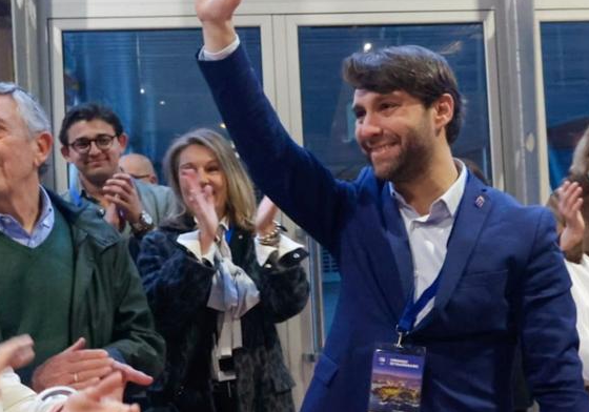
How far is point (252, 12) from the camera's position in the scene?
4697mm

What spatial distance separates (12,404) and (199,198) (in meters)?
1.23

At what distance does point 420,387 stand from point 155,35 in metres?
3.35

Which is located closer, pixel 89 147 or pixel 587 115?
pixel 89 147

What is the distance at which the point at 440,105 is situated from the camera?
72.4 inches

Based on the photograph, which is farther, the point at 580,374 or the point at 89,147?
the point at 89,147

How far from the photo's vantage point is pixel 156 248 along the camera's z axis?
2889 millimetres

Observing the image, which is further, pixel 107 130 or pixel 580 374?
pixel 107 130

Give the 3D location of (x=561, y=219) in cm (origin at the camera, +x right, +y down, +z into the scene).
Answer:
(95, 5, 321)

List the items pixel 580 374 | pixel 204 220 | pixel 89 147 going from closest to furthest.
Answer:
pixel 580 374
pixel 204 220
pixel 89 147

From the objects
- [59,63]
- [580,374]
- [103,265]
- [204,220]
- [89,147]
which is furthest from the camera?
[59,63]

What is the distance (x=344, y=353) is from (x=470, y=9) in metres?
3.35

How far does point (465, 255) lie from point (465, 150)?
3.21 meters

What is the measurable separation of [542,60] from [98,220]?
3173 millimetres

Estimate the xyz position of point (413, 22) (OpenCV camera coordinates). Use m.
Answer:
(0.63, -0.97, 4.76)

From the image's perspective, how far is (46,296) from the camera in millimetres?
2238

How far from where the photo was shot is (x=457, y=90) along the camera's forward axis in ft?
6.21

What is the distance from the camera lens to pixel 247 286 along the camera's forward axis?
2.84 metres

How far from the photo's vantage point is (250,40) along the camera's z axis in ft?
15.5

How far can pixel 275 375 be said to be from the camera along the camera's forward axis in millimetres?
2906

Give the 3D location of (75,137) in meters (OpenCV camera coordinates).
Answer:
(-0.80, -0.25, 3.35)

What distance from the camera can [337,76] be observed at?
479 centimetres

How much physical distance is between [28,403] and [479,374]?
85cm
